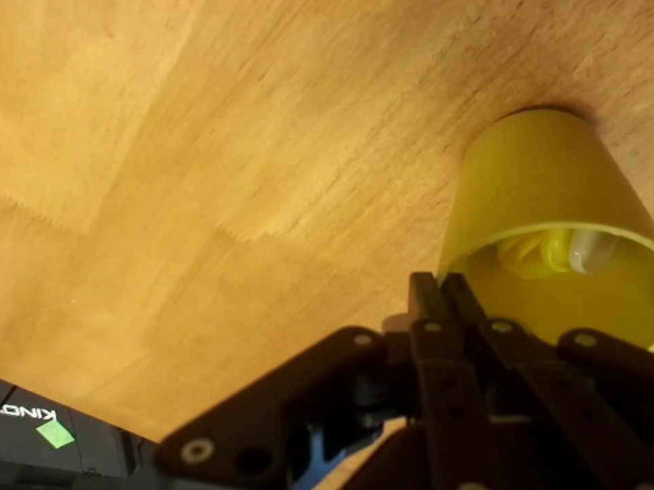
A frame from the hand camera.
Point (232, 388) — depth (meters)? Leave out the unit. 0.385
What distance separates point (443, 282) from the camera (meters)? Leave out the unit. 0.162
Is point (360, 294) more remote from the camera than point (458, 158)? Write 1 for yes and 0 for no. 1
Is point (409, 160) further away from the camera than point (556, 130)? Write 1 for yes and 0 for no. 1
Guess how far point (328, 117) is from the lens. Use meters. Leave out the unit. 0.219
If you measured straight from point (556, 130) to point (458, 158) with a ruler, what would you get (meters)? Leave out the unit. 0.050
